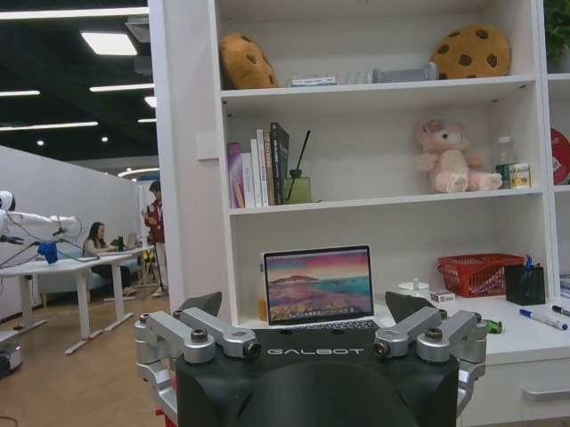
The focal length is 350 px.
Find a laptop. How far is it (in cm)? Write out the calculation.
Position in the image: (320, 286)
Opposite edges: (265, 289), (371, 281)
Size in pixels = sqrt((371 - 265)**2 + (289 - 281)**2) = 106 px
Real size ~ 29.7 cm
Depth = focal length * real size / size in pixels = 350 * 29.7 / 106 = 98.1 cm
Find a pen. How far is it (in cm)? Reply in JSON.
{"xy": [543, 318], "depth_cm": 86.8}
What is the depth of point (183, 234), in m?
1.265
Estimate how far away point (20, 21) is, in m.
4.514
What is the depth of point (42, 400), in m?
2.205
